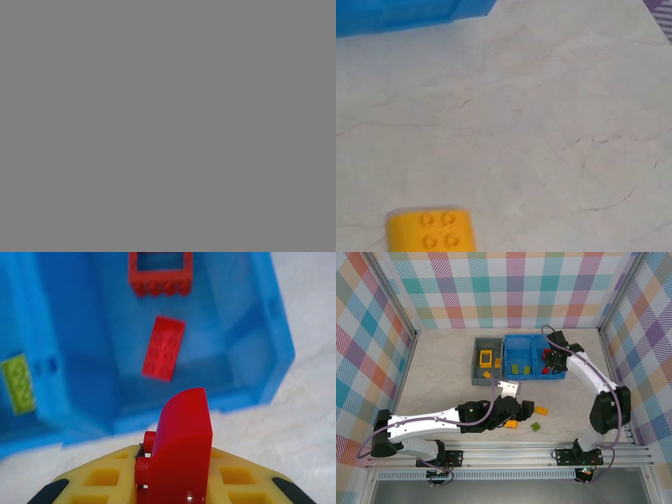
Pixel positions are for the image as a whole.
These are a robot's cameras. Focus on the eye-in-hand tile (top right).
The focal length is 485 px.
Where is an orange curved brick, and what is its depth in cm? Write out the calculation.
Position in the image: (431, 235)
Endpoints: (386, 238), (473, 231)
Size in the image = √((473 − 386)² + (238 − 231)²) = 87 px
Actual size ≈ 6.2 cm
Distance from the camera = focal length × actual size / size in the image = 485 × 6.2 / 87 = 34.6 cm
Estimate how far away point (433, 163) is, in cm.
38.1
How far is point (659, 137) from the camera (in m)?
0.502
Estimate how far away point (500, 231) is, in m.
0.377
